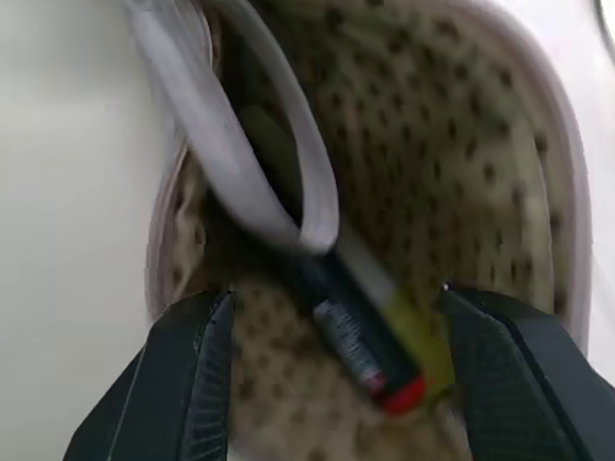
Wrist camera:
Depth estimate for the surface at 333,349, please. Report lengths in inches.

5.7

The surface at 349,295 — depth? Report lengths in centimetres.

14.8

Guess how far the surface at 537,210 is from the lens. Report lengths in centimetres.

9.9

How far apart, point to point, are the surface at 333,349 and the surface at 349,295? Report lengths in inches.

0.6

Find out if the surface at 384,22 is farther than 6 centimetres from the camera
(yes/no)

Yes

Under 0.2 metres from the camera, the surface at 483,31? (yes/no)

Yes

